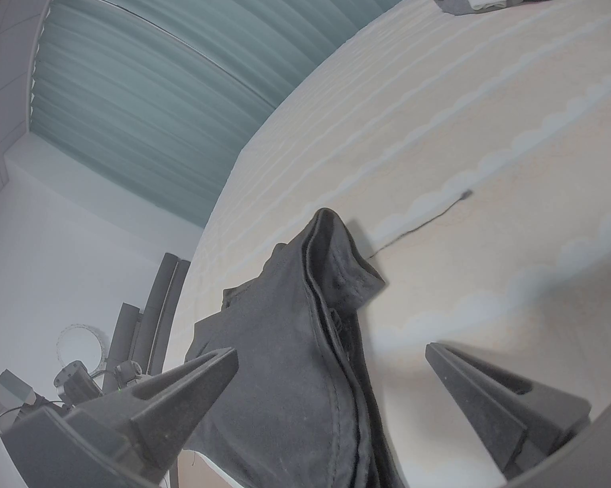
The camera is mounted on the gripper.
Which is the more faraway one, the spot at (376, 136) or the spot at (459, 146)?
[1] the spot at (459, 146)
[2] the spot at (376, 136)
[2] the spot at (376, 136)
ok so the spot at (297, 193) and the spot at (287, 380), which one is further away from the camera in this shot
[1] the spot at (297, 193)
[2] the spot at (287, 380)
[1] the spot at (297, 193)
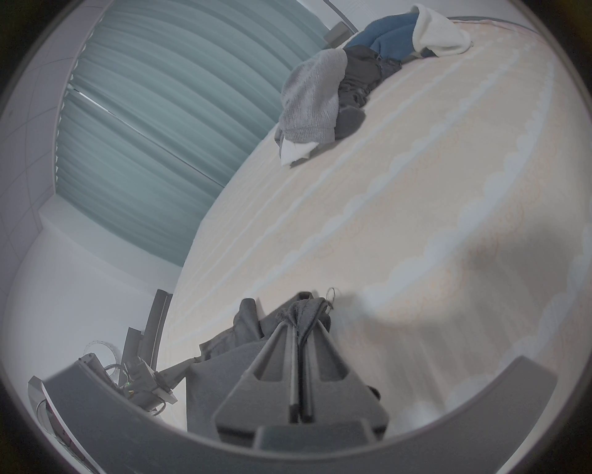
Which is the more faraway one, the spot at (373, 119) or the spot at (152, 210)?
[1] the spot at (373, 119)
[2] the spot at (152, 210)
[2] the spot at (152, 210)
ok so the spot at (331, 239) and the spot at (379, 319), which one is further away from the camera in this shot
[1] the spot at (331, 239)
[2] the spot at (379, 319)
[1] the spot at (331, 239)
